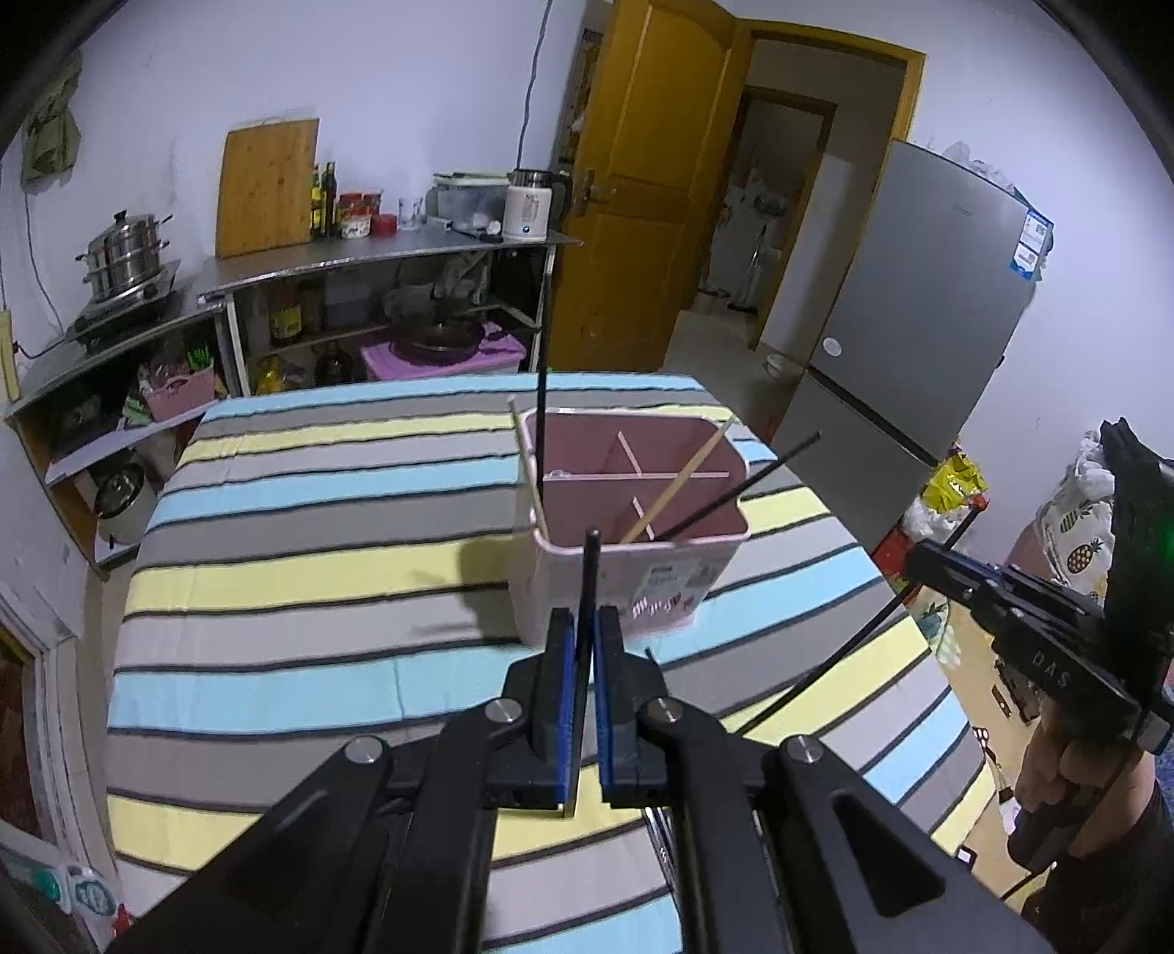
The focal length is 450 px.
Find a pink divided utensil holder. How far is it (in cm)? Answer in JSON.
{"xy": [609, 461], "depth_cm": 32.5}
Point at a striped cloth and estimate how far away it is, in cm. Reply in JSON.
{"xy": [320, 591], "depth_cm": 30.4}
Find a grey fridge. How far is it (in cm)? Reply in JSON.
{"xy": [935, 293], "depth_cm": 76.9}
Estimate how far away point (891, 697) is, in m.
0.319
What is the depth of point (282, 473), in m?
0.377
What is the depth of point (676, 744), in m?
0.070
